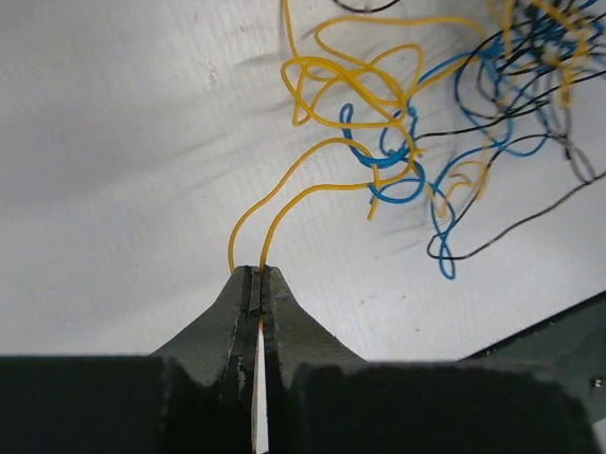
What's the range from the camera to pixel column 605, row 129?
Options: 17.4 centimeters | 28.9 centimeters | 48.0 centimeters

28.9 centimeters

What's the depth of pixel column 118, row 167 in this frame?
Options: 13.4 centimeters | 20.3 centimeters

20.3 centimeters

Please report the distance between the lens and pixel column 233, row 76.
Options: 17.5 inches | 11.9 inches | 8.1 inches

8.1 inches

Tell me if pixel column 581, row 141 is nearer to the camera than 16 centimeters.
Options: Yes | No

No

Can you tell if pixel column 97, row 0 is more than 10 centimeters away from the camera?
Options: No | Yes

Yes

